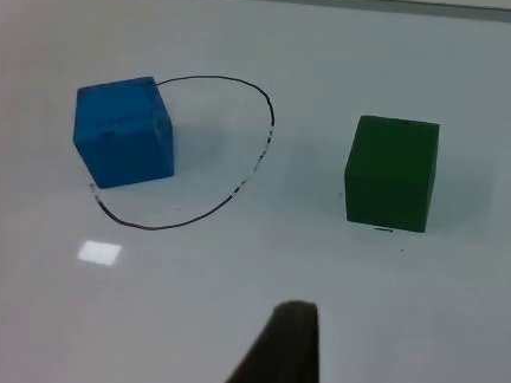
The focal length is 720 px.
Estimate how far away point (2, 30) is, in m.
0.599
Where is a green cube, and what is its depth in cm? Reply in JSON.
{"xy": [389, 173], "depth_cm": 40.8}
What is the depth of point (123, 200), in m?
0.473
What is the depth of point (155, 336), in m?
0.407
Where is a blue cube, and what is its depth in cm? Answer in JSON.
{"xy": [122, 132], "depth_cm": 44.3}
